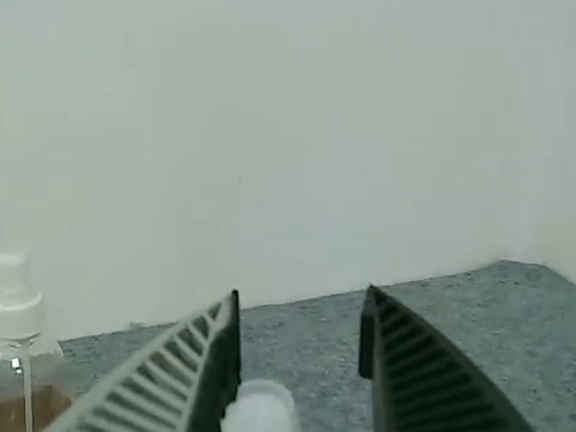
> From where this photo was taken, how far away is the point at column 67, row 35? (in cm) Format: JSON
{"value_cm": 49.2}
> The point at column 501, row 413 vs the point at column 80, row 209, which is nearer the lens? Format: JSON
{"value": "point at column 501, row 413"}
> In this photo, does the point at column 62, row 190 lie less than 34 cm from the point the shot was taken from? Format: JSON
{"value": false}
> Measure the straight-line distance from the point at column 80, row 209 to the point at column 269, row 88. (in cm) Format: JSON
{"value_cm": 21.5}
